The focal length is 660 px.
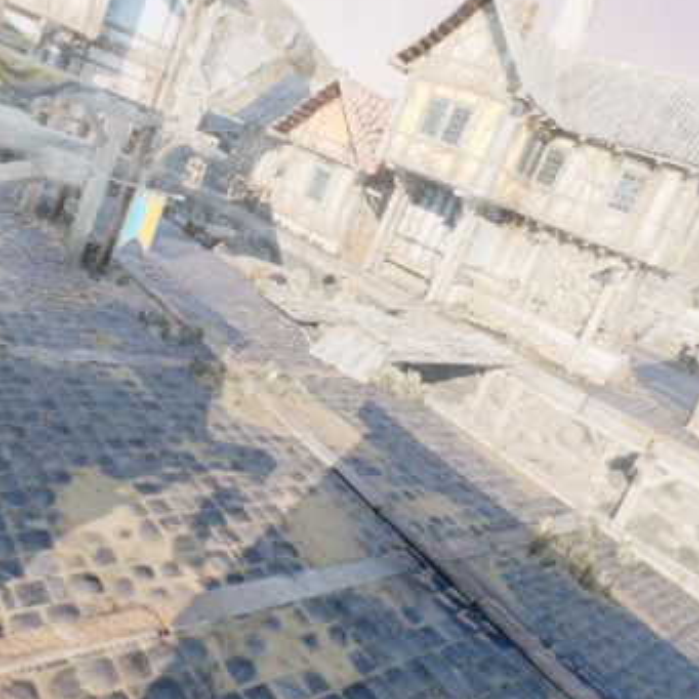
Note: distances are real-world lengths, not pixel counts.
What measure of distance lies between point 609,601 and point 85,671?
6288 millimetres

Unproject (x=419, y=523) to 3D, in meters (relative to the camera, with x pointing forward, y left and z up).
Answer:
(8.13, -0.77, -1.94)

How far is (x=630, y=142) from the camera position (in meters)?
20.1

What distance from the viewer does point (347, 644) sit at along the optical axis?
573 cm

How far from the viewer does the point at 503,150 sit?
19.5 meters

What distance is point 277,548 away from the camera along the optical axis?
647 centimetres

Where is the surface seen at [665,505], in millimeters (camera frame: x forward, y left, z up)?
(17559, -7604, -3600)

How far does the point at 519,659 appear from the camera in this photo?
21.7ft

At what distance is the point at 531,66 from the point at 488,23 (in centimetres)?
188

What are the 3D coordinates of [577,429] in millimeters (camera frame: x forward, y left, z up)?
(18571, -5954, -1945)

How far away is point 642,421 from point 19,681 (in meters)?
17.8

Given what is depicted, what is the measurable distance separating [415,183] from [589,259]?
245 inches

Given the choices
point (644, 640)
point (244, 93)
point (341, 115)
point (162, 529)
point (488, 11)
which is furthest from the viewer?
point (244, 93)

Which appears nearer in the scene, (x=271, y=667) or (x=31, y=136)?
(x=31, y=136)

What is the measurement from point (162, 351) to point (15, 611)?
208 inches

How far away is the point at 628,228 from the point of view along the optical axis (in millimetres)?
20532

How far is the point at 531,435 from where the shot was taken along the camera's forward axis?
19223mm

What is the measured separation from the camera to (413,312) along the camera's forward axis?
20911 mm

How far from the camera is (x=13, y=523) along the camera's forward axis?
205 inches

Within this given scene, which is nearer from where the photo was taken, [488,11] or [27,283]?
[27,283]

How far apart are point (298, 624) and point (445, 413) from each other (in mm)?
6980

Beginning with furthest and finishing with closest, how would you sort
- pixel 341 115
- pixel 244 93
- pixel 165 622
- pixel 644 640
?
pixel 244 93 → pixel 341 115 → pixel 644 640 → pixel 165 622

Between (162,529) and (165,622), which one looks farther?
(162,529)
